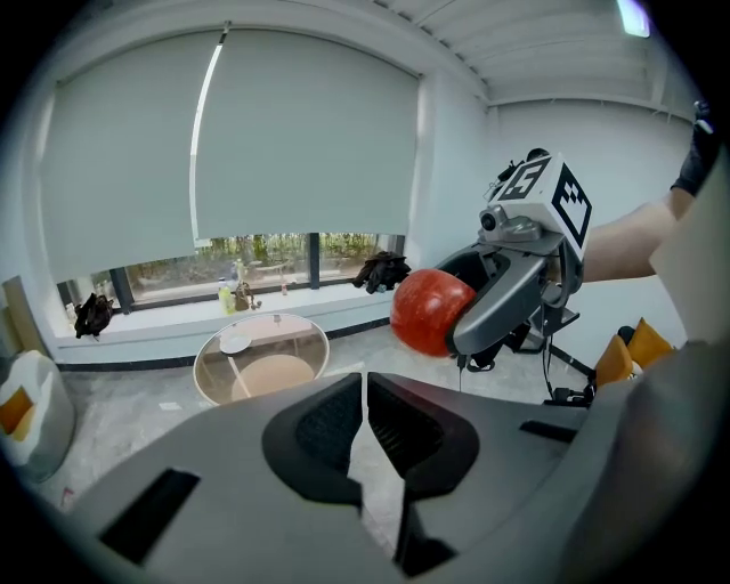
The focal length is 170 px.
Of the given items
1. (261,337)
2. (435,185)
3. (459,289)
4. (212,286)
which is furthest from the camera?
(435,185)

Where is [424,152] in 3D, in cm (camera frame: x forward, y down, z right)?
(141.5, -141.3, 58.8)

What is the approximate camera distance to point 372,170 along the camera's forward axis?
136.8 centimetres

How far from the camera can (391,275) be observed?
1738mm

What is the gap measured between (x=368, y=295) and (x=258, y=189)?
1.268 metres

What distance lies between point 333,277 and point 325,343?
1.022m

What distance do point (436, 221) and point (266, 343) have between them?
1.775m

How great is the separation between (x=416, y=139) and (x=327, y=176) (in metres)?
1.103

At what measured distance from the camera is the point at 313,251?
146.5 centimetres

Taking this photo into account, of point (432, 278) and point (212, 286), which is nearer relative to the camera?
point (432, 278)

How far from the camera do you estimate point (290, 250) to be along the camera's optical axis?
1.506m

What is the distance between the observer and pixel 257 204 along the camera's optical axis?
1.065 metres

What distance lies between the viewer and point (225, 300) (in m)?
1.015

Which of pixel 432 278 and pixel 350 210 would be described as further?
pixel 350 210

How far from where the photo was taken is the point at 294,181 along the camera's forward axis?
1.129 meters

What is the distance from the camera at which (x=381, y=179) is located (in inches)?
56.94

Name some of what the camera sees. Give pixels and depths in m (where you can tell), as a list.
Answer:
- plate (235, 341): 0.741 m
- red apple (418, 307): 0.121 m
- glass table (197, 366)

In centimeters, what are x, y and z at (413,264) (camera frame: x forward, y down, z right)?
(185.1, -30.6, 51.6)
